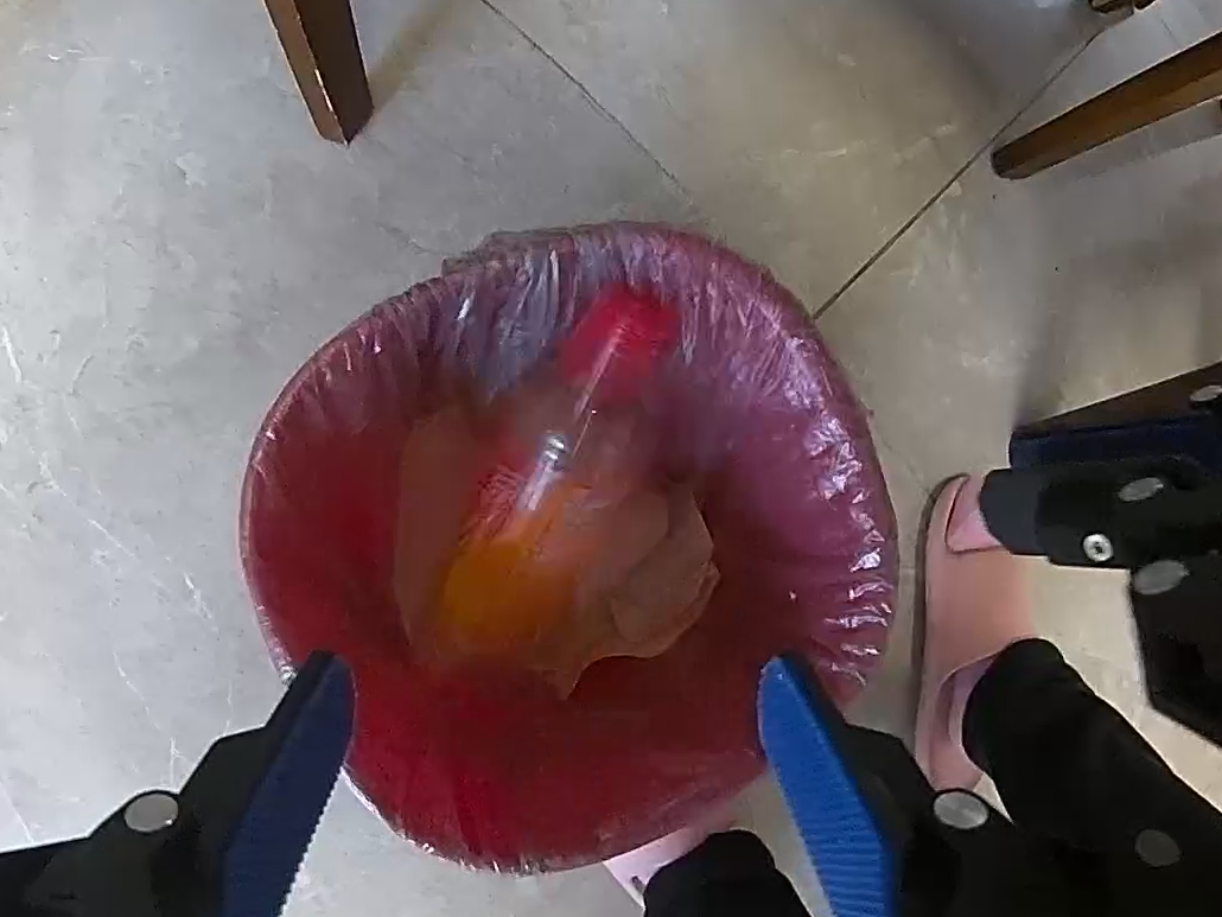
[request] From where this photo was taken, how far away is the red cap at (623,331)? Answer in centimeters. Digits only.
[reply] 26.9
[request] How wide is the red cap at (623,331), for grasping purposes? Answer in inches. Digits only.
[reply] 1.3
